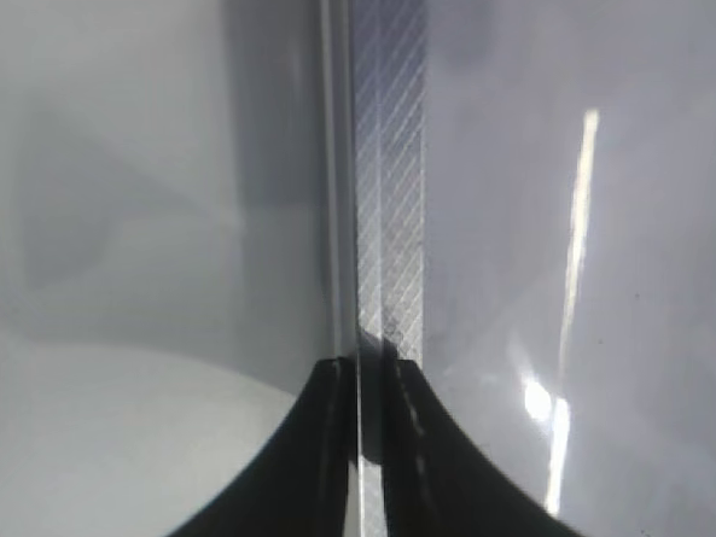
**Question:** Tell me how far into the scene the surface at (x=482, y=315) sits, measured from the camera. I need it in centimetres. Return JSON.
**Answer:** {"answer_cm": 13.3}

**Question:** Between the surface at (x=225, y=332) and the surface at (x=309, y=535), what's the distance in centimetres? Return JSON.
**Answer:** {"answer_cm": 5.4}

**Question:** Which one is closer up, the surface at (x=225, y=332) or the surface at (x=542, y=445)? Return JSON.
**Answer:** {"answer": "surface at (x=225, y=332)"}

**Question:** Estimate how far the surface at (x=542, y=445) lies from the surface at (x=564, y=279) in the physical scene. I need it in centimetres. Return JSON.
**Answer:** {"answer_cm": 4.4}

